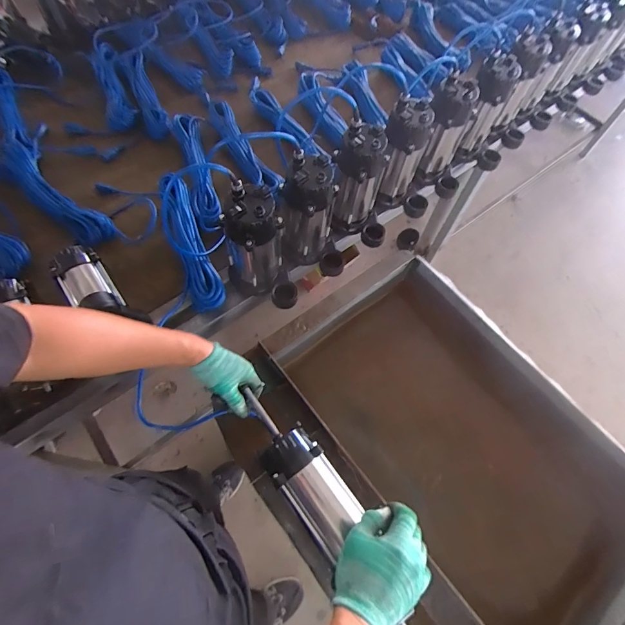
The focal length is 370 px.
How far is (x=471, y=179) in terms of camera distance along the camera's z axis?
125.8 cm

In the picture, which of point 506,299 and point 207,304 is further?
point 506,299

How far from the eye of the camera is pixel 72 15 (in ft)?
3.343

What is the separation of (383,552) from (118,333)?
1.415 feet

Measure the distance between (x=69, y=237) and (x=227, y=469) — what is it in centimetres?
88.7

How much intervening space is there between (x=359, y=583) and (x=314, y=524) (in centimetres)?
14.4

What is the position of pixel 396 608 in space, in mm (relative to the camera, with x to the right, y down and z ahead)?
(96, 337, 420)

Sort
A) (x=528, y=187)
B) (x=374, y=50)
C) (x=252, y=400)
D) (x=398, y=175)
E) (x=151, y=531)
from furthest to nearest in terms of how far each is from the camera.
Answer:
(x=528, y=187) → (x=374, y=50) → (x=398, y=175) → (x=252, y=400) → (x=151, y=531)

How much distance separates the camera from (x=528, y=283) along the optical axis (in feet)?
5.928

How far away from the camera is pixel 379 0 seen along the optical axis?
4.226 feet

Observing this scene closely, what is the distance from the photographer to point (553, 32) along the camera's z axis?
0.911 meters

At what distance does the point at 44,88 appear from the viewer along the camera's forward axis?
105.5cm

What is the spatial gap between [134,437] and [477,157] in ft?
4.477

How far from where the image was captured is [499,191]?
173.9 centimetres

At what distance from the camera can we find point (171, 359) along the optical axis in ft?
1.823

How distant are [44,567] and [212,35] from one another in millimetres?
1331

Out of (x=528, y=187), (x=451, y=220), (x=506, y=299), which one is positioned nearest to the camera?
(x=451, y=220)

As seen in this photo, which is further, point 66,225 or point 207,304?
point 66,225

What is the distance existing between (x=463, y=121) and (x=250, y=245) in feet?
1.888

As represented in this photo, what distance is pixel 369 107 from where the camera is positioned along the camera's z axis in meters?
1.064

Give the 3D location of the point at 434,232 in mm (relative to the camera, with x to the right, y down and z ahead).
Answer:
(492, -323, 1485)

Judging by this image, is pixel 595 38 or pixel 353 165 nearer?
pixel 353 165

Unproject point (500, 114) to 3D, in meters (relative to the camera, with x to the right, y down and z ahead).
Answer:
(0.498, -0.524, 0.974)
